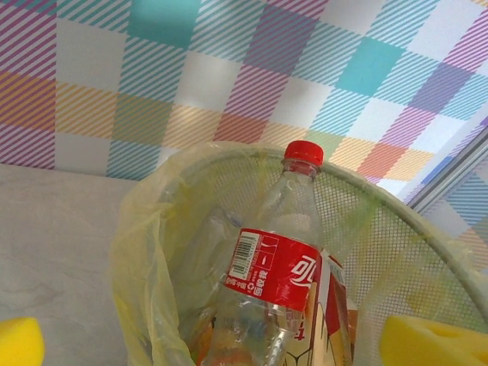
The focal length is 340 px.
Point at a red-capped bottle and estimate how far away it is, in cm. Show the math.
Location: (277, 268)
Endpoints: (232, 262), (309, 289)
Apparent span = √((309 - 232)² + (289 - 262)²) = 82 px
True span ≈ 5.8 cm
Distance from the camera = focal length × true span / apparent span = 340 × 5.8 / 82 = 24.0 cm
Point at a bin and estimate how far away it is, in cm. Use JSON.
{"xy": [140, 275], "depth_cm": 17.2}
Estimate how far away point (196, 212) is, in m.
0.294
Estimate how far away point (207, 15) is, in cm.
45.5
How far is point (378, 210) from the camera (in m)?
0.319
